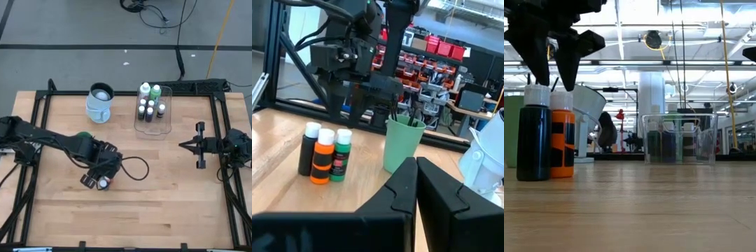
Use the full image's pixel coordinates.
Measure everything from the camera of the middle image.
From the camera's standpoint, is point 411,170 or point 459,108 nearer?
point 411,170

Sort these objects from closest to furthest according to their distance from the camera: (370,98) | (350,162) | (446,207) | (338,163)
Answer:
(446,207), (370,98), (338,163), (350,162)

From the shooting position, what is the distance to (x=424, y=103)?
88.42 inches

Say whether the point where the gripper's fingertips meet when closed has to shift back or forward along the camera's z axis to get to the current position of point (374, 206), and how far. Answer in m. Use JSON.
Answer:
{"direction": "back", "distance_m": 0.047}

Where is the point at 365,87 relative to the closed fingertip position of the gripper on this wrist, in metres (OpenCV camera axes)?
(-0.037, -0.082, 0.263)

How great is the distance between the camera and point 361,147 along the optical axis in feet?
2.021

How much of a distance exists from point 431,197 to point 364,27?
319 mm

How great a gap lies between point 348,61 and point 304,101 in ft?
1.882

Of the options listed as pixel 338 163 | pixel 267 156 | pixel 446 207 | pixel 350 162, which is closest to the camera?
pixel 446 207

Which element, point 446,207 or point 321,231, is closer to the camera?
point 321,231

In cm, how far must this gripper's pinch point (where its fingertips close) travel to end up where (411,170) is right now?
2.1

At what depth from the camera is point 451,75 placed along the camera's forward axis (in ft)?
7.176

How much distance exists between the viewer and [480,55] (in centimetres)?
417.9

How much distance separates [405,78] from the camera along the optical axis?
225.4 cm

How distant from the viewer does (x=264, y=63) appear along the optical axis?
707 millimetres

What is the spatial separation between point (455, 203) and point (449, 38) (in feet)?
16.018

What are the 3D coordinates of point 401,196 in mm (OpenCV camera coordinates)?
(7, 21, 67)

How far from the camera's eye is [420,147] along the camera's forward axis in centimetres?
71.5

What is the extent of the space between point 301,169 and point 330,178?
57mm

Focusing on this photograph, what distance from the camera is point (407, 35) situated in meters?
2.134

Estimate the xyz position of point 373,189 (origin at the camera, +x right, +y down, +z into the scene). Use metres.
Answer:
(-0.008, 0.123, 0.445)

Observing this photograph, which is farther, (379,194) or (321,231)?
(379,194)

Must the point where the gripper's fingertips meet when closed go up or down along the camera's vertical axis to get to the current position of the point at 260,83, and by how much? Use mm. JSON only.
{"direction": "up", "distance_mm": 147}

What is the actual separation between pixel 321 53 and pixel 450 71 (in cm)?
206.2

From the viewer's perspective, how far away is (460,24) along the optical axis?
14.375 ft

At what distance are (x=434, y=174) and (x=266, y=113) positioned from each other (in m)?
0.719

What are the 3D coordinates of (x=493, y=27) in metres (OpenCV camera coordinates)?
(2.251, -1.923, 4.309)
